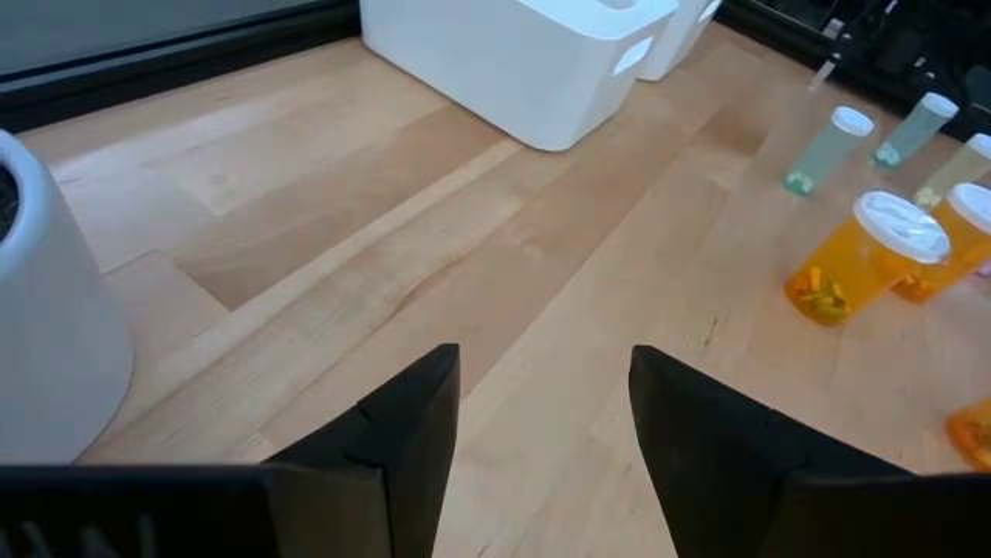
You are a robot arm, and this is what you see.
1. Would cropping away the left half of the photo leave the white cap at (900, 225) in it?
yes
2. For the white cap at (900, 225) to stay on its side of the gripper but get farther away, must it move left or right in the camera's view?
right
